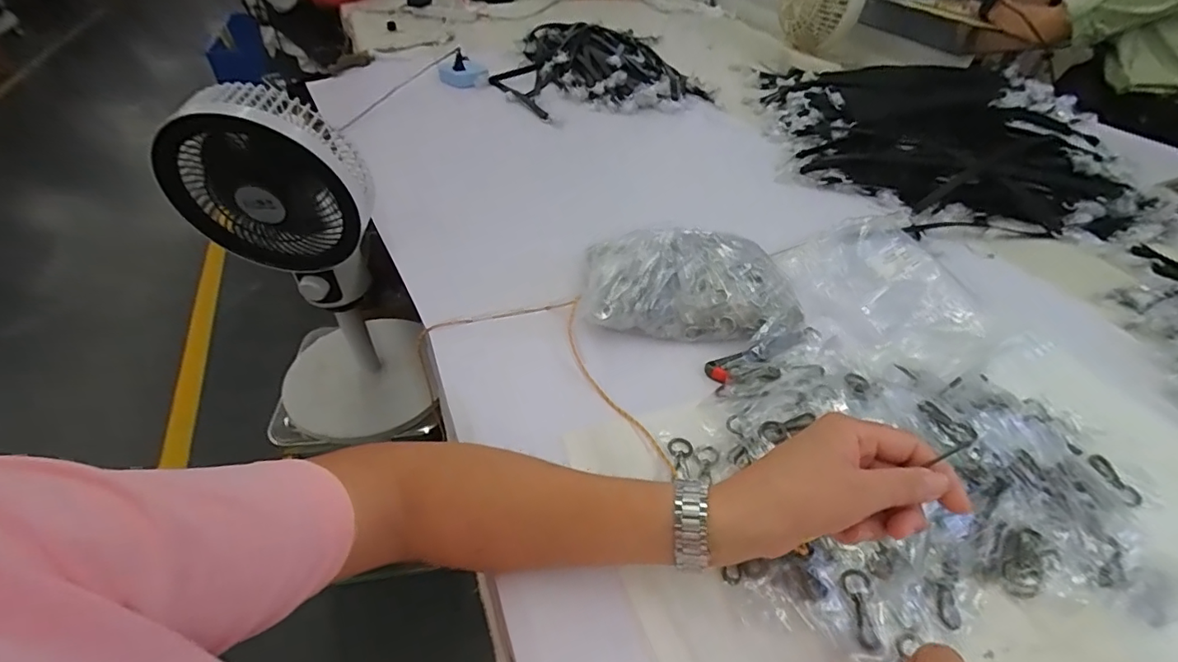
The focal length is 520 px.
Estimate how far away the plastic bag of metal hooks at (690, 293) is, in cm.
59.7
